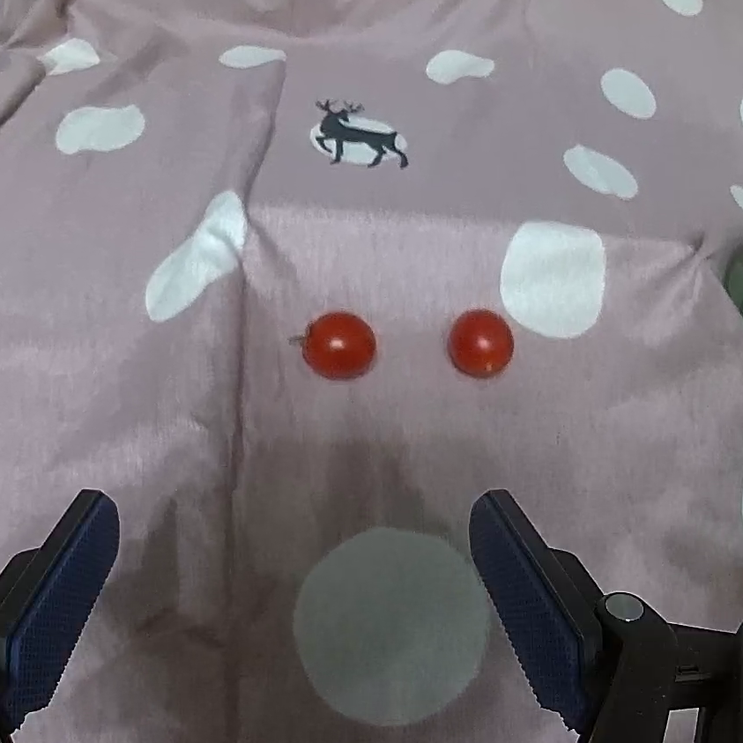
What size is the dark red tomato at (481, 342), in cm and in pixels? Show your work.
True size: about 2.9 cm
Endpoints: (481, 309), (481, 377)
Size in pixels = 377 - 309 = 68 px
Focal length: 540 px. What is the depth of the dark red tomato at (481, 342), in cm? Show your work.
Distance = focal length * true size / size in pixels = 540 * 2.9 / 68 = 23.0 cm
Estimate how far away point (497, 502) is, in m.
0.105
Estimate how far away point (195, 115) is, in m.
0.367
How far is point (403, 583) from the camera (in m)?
0.171
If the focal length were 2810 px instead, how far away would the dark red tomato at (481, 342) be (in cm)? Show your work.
Distance = focal length * true size / size in pixels = 2810 * 2.9 / 68 = 119.8 cm
